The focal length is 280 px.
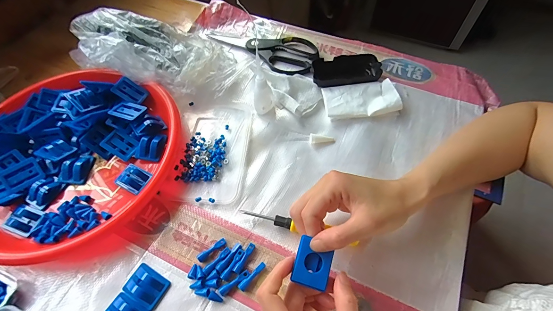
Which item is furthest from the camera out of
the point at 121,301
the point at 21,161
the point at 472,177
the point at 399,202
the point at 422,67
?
the point at 422,67

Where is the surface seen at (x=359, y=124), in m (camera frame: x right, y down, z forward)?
(0.126, -0.048, 0.427)

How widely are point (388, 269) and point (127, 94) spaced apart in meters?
0.440

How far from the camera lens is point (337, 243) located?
9.91 inches

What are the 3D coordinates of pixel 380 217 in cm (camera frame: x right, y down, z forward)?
(9.7, 5.8, 26.1)

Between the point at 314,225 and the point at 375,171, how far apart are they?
6.14 inches

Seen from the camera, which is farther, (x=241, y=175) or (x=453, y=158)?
(x=241, y=175)

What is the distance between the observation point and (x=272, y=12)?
5.668ft

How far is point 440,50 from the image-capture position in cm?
176.7

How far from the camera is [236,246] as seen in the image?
0.332m

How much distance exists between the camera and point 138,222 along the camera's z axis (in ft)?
1.189

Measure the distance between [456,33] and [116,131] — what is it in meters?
2.627

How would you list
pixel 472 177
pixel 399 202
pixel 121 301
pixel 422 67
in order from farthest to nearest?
pixel 422 67, pixel 472 177, pixel 121 301, pixel 399 202

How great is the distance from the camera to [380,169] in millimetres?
389

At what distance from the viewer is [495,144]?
1.124 ft

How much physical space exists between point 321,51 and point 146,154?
0.352 meters

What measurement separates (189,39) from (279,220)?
13.25 inches

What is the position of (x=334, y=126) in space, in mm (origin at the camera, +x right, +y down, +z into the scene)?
(90, -45, 430)

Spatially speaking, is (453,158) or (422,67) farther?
(422,67)

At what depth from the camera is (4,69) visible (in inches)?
20.03

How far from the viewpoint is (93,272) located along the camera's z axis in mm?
332

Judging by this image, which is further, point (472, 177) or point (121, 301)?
point (472, 177)

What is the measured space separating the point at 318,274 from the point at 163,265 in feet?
0.623
